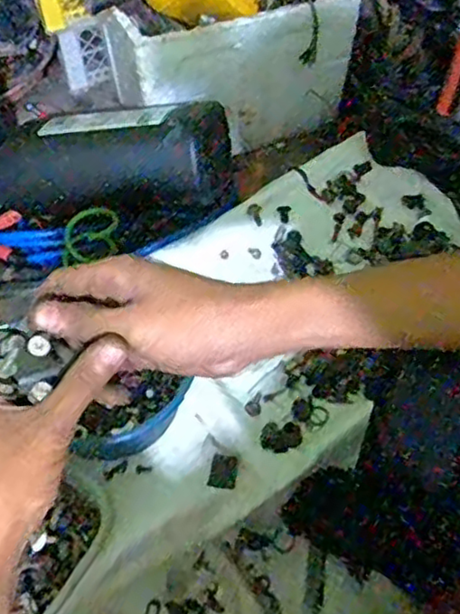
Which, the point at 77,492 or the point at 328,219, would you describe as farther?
the point at 328,219

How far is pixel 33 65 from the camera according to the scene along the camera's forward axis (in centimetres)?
106.1

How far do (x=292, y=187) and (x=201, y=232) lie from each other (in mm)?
139

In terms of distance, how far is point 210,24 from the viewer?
83.4 cm

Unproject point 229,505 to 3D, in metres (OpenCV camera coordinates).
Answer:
(0.001, 0.192, 0.680)

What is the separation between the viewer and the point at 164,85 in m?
0.865

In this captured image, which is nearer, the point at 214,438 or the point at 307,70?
the point at 214,438

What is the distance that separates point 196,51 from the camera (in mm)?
849

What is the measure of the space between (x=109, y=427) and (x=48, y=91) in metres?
0.672

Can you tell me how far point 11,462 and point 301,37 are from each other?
724 millimetres

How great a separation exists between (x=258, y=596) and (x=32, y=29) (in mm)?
886

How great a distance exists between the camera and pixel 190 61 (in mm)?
857

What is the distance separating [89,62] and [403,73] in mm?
535

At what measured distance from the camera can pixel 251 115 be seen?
0.953 metres

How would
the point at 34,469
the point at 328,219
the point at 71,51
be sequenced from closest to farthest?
1. the point at 34,469
2. the point at 328,219
3. the point at 71,51

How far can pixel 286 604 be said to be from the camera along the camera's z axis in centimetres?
74.6

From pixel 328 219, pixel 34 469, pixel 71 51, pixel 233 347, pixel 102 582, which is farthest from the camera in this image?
pixel 71 51

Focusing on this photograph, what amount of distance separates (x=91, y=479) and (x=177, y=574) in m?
0.178

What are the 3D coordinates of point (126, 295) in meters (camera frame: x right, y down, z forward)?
(-0.056, -0.008, 0.361)

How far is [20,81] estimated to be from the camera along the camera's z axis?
1063mm

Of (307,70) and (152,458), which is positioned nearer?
(152,458)

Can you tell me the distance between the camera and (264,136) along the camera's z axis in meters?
0.981

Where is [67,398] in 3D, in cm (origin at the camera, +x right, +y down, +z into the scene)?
(-8.0, 4.3, 33.7)
